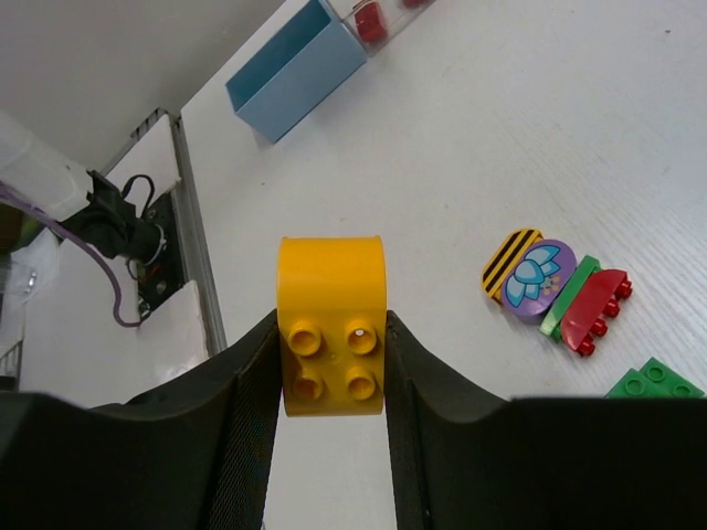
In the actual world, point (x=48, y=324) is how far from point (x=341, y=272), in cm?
~91.6 centimetres
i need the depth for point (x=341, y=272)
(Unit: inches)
~5.0 inches
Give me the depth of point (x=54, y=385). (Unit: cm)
~73.2 centimetres
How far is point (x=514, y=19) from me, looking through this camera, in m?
~0.439 metres
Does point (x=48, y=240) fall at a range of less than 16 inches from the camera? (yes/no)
No
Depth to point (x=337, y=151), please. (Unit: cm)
~52.3 centimetres
